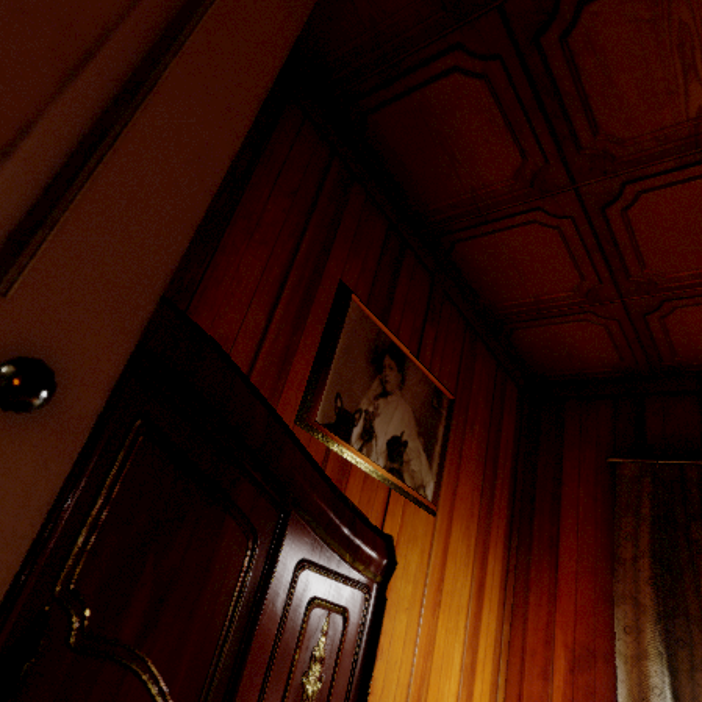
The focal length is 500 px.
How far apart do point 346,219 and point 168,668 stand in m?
1.75

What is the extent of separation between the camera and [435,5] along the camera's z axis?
1.66 metres

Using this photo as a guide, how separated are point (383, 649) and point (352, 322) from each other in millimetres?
1310

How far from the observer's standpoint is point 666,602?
2601mm

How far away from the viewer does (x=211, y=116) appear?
717 mm

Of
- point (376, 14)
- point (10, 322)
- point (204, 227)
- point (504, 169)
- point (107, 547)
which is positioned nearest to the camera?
point (10, 322)

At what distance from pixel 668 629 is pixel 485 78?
2.66 metres

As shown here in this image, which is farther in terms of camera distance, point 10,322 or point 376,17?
point 376,17

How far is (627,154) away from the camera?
198 cm

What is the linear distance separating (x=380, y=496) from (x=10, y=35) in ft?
6.34

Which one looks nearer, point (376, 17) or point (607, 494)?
point (376, 17)

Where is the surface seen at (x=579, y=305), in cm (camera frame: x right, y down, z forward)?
(125, -26, 282)

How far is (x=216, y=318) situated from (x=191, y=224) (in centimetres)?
90

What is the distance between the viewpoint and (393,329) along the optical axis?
2340mm

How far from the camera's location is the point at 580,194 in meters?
2.19

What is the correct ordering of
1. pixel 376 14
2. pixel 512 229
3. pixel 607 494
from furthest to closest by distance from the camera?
pixel 607 494, pixel 512 229, pixel 376 14

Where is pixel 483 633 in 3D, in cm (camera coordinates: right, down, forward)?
(69, 148, 272)

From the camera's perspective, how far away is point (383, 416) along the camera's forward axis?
218 centimetres

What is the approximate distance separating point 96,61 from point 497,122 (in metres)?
1.74

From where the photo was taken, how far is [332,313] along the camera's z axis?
1.99 meters

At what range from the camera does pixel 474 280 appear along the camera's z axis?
285 centimetres

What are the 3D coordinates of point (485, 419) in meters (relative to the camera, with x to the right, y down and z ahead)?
(0.79, 0.40, 3.04)

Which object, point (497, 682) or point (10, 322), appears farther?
point (497, 682)
